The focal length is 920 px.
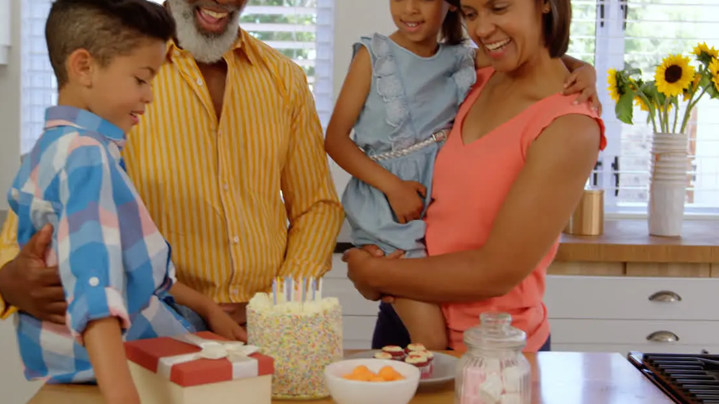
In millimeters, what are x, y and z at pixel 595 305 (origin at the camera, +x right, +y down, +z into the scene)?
(782, 344, 3048)

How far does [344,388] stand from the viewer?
1.30 metres

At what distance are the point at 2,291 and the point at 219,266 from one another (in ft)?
1.50

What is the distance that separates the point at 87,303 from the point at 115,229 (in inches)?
4.4

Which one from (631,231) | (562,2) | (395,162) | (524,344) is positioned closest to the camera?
(524,344)

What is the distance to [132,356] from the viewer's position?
1.36 meters

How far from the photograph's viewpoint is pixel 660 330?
3054 millimetres

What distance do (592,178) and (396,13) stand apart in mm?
2095

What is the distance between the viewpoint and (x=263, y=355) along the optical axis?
4.28 ft

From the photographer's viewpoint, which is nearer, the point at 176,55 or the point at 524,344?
the point at 524,344

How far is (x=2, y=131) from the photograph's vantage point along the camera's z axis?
11.8ft

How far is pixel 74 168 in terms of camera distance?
1265 millimetres

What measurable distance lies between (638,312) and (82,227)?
88.8 inches

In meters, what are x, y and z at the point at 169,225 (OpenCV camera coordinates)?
(-0.38, 0.05, 1.84)

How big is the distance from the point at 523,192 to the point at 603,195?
1.76 meters

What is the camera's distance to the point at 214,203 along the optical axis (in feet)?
6.07

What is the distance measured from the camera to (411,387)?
1324 mm

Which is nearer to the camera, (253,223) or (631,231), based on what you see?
(253,223)

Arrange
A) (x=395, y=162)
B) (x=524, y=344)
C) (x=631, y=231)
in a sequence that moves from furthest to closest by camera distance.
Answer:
1. (x=631, y=231)
2. (x=395, y=162)
3. (x=524, y=344)

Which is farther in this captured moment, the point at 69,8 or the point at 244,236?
the point at 244,236

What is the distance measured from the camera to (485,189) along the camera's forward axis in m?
1.74

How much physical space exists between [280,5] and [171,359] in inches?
102

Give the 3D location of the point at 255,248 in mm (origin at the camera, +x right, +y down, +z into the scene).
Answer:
(-211, 95, 1883)
